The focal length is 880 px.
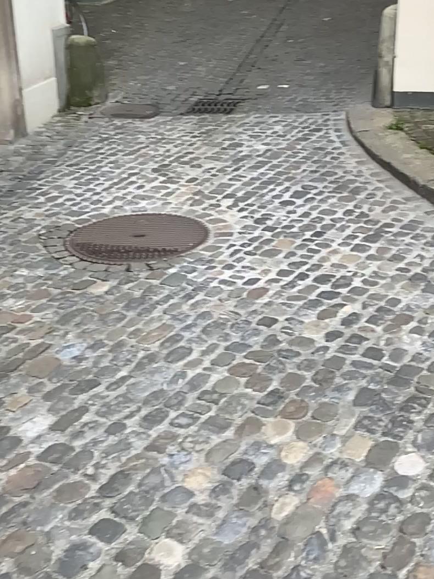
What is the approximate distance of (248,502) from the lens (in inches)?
93.3

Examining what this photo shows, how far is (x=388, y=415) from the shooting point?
2.74 meters

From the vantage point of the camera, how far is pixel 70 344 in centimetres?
327

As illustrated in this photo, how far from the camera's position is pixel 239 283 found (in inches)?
147

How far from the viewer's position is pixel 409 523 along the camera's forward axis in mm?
2261

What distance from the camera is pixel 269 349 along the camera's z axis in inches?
125

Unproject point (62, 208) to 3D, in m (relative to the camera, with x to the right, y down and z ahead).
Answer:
(-0.84, -0.44, 4.75)

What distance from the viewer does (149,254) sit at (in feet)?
13.5

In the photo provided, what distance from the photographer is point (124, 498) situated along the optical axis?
94.5 inches

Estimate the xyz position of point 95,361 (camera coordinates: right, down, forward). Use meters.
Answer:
(-0.44, 0.26, 3.15)

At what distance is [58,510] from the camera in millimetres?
2362
